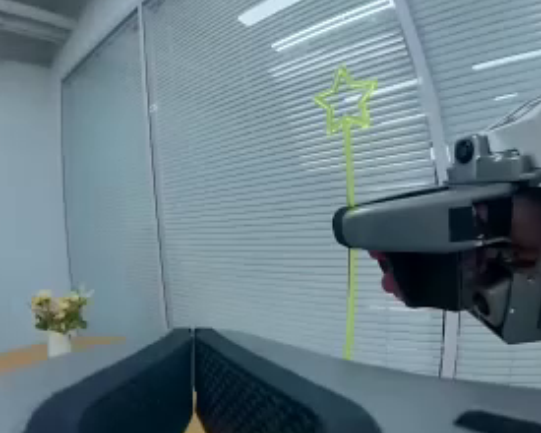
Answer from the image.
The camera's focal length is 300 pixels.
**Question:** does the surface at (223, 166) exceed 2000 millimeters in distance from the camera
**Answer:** no

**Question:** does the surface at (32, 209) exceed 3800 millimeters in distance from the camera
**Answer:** no

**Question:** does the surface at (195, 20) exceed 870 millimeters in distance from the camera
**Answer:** yes

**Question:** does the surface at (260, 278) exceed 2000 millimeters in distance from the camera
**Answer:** no

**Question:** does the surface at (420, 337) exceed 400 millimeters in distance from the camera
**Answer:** yes

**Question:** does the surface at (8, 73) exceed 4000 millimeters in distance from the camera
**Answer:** no

